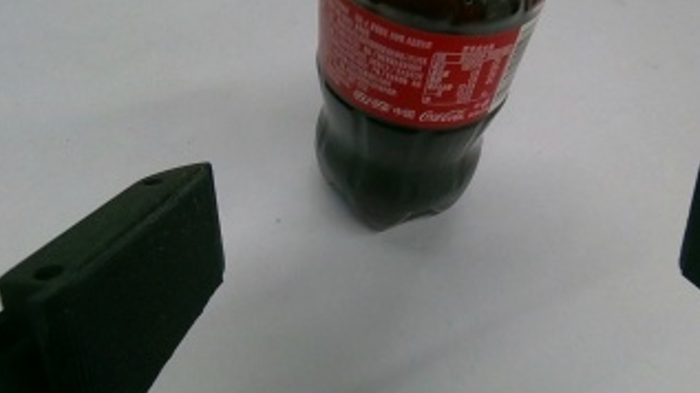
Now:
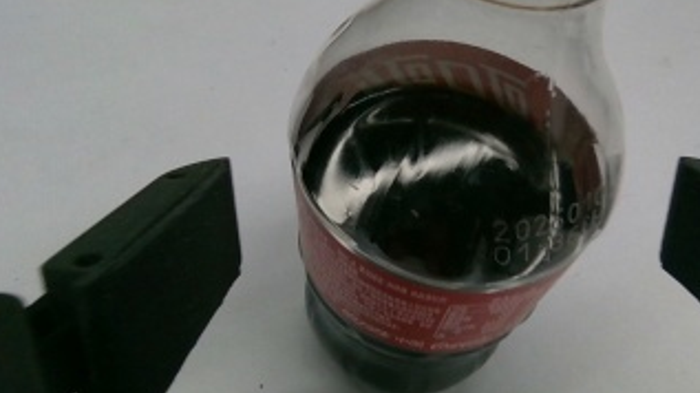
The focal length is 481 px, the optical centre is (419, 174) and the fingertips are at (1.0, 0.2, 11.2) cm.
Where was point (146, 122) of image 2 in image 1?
[167, 30]
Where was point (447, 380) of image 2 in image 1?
[433, 190]
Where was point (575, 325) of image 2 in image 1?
[536, 186]
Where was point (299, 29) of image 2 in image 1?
out of view
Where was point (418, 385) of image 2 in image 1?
[409, 186]
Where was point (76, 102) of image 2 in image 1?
[104, 12]
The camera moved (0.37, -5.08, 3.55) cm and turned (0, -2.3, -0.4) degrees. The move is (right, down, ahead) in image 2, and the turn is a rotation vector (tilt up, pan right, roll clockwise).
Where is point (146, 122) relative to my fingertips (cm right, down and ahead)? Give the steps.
Same point in image 1: (167, 30)
Lens distortion: small
Corrected for the turn = (167, 30) rotated by (0, 2.3, 0.4) degrees = (192, 31)
Disparity in y = 31 − 122 = -91 px
Pixels from centre = 31 − 174 = -143 px
Depth = (focal length × move down − pixels from centre × move ahead) ÷ disparity = (481 × (-5.08) − (-143) × 3.55) ÷ (-91) = (-2443.48 − (-507.65)) ÷ (-91) = -1935.83 ÷ (-91) = 21.3 cm
Right of the camera = (x − centre x) × depth ÷ focal length = (146 − 419) × 21.3 ÷ 481 = -12.1 cm
Down from the camera = (y − centre y) × depth ÷ focal length = (122 − 174) × 21.3 ÷ 481 = -2.3 cm
Offset = (right, down, depth) − fingertips = (-12.1, -2.3, 21.3) − (1.0, 0.2, 11.2) = (-13.1, -2.5, 10.1) cm
Between the fingers? no
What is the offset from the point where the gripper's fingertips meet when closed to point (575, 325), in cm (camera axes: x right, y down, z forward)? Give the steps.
Same point in image 1: (536, 186)
Lens distortion: small
Corrected for the turn = (536, 186) rotated by (0, 2.3, 0.4) degrees = (557, 187)
Disparity in y = 187 − 325 = -138 px
Pixels from centre = 187 − 174 = 13 px
Depth = (focal length × move down − pixels from centre × move ahead) ÷ disparity = (481 × (-5.08) − 13 × 3.55) ÷ (-138) = (-2443.48 − 46.15) ÷ (-138) = -2489.63 ÷ (-138) = 18.0 cm
Right of the camera = (x − centre x) × depth ÷ focal length = (575 − 419) × 18.0 ÷ 481 = 5.8 cm
Down from the camera = (y − centre y) × depth ÷ focal length = (325 − 174) × 18.0 ÷ 481 = 5.7 cm
Offset = (right, down, depth) − fingertips = (5.8, 5.7, 18.0) − (1.0, 0.2, 11.2) = (4.8, 5.5, 6.8) cm
Between the fingers? no
